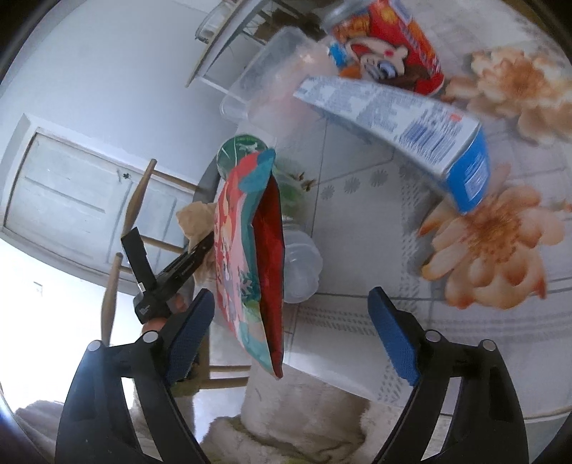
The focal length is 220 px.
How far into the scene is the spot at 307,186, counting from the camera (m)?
0.209
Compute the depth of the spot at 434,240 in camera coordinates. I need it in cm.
10.4
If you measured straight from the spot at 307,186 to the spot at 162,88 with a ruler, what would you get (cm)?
168.5
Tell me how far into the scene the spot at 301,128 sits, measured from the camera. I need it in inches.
10.2
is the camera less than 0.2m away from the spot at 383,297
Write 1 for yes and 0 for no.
1
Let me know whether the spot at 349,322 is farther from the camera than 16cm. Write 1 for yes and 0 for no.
0
